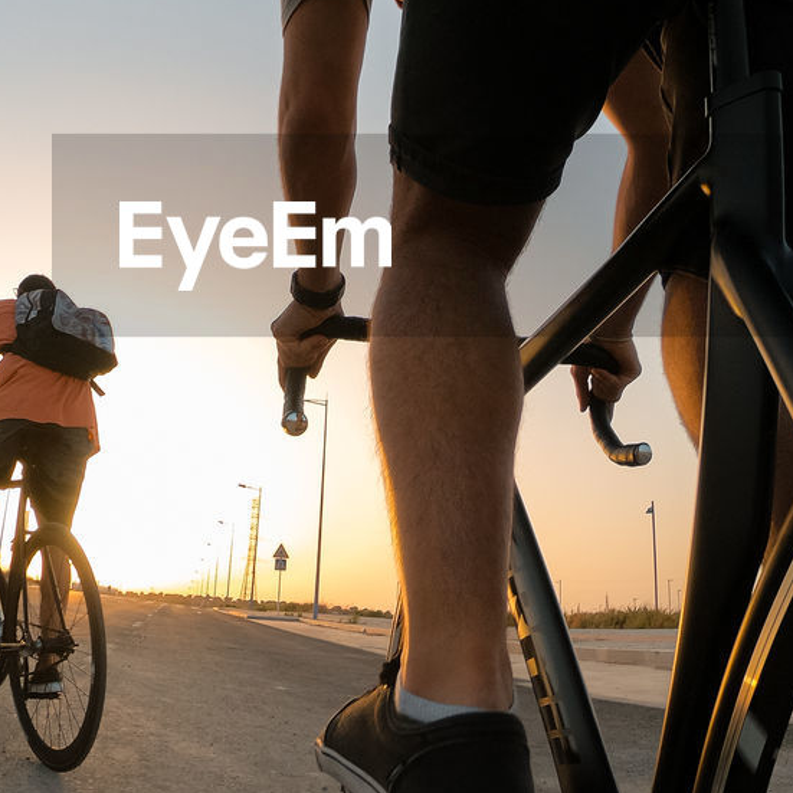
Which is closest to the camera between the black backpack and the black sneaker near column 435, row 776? black sneaker
